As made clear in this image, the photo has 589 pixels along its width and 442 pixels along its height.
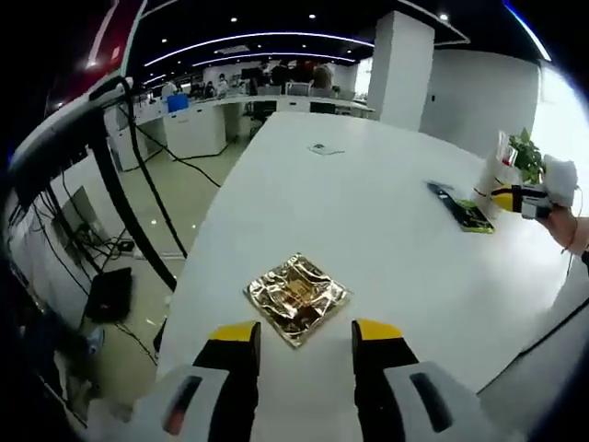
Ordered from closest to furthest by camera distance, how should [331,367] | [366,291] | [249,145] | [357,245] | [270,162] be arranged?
[331,367], [366,291], [357,245], [270,162], [249,145]

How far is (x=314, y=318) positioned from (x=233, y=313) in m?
0.061

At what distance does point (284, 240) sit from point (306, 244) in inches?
0.83

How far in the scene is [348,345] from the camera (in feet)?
0.383

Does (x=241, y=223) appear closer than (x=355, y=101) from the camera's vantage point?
Yes

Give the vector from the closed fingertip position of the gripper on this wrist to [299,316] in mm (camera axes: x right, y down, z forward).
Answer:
(0, 10, 7)

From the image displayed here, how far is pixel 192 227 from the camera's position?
50.57 inches

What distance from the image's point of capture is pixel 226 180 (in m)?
0.279

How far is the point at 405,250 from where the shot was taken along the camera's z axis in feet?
0.615

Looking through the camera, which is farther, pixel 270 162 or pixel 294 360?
pixel 270 162

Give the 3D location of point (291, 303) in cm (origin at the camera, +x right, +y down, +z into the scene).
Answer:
(-0.9, 5.3, 13.9)

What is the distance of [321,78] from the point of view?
2.989 metres

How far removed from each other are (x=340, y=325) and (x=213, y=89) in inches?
191.48

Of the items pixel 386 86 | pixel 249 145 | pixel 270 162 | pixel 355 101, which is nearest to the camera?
pixel 270 162

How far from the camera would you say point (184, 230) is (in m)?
1.260

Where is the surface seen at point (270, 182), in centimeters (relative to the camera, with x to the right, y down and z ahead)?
(-4.9, -7.3, 27.6)

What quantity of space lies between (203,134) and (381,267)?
274.0cm

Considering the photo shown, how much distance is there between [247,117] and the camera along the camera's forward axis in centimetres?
302.8

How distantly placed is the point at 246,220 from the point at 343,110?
342.1 cm

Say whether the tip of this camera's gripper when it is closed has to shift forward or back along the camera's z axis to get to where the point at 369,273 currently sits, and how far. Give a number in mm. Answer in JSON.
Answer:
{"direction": "forward", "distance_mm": 40}

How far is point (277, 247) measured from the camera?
0.183 m

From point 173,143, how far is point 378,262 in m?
2.998

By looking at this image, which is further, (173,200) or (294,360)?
(173,200)

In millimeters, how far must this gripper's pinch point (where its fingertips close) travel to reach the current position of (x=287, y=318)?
15

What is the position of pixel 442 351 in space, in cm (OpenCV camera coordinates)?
(11.3, 9.6, 10.4)

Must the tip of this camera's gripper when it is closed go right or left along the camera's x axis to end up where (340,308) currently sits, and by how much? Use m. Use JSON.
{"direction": "right", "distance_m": 0.031}

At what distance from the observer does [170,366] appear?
8.9cm
